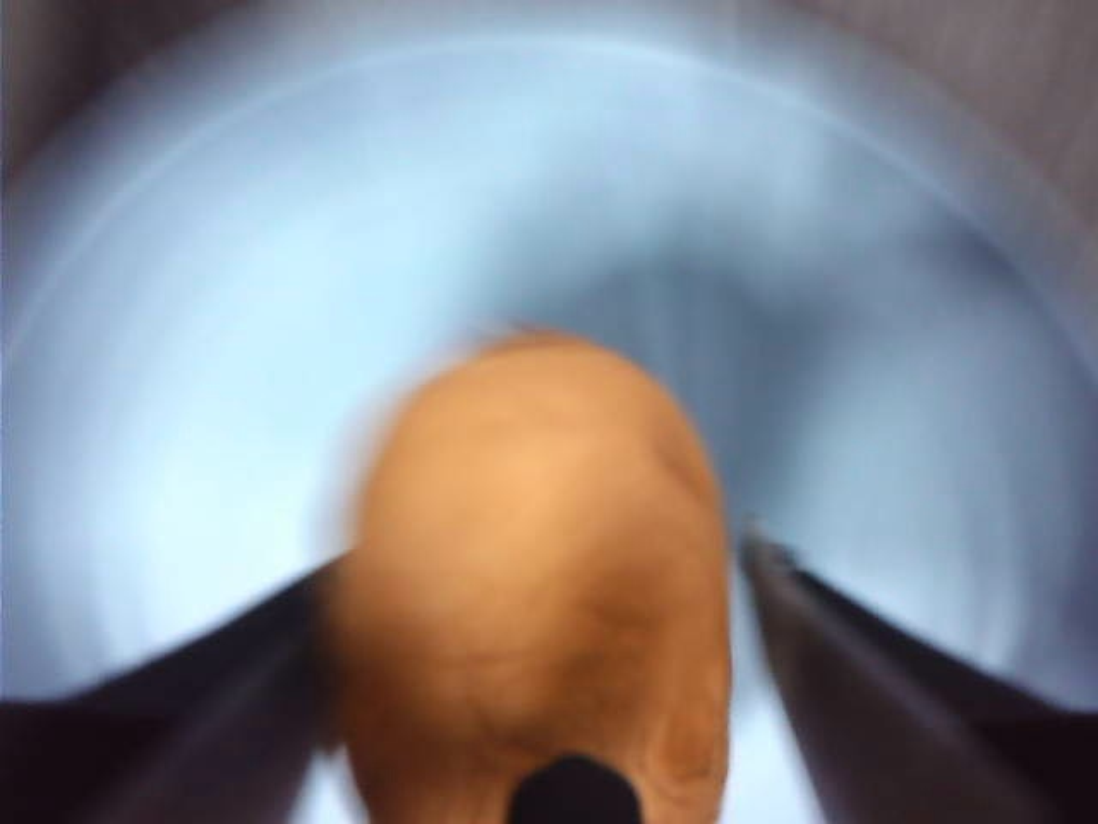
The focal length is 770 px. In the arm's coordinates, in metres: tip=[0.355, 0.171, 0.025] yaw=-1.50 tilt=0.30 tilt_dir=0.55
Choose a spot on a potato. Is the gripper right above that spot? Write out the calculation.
Potato: pixel (532, 481)
Where the gripper would land: (562, 558)
Offset right in the image ≈ 0.001 m
Offset up in the image ≈ 0.022 m
Image right, in the arm's axes = (cos(yaw), sin(yaw)) = (cos(-1.50), sin(-1.50)) = (0.071, -0.997)
Image up, in the arm's axes = (-sin(yaw), cos(yaw)) = (0.997, 0.071)
Move = offset right · image right + offset up · image up = 0.001 · (0.071, -0.997) + 0.022 · (0.997, 0.071) = (0.022, 0.001) m
Goal = tip + move = (0.355, 0.171) + (0.022, 0.001) = (0.377, 0.172) m
Distance to move = √(0.022² + 0.001²) = 0.022 m
Lined up (within 0.02 m)? 0.022 ≥ 0.02, so no
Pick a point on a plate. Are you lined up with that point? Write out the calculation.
Plate: pixel (206, 258)
Where the gripper would land: (562, 558)
Offset right in the image ≈ -0.059 m
Offset up in the image ≈ 0.051 m
Image right, in the arm's axes = (cos(yaw), sin(yaw)) = (cos(-1.50), sin(-1.50)) = (0.071, -0.997)
Image up, in the arm's axes = (-sin(yaw), cos(yaw)) = (0.997, 0.071)
Move = offset right · image right + offset up · image up = -0.059 · (0.071, -0.997) + 0.051 · (0.997, 0.071) = (0.047, 0.062) m
Goal = tip + move = (0.355, 0.171) + (0.047, 0.062) = (0.402, 0.233) m
Distance to move = √(0.047² + 0.062²) = 0.078 m
Lined up (within 0.02 m)? 0.078 ≥ 0.02, so no
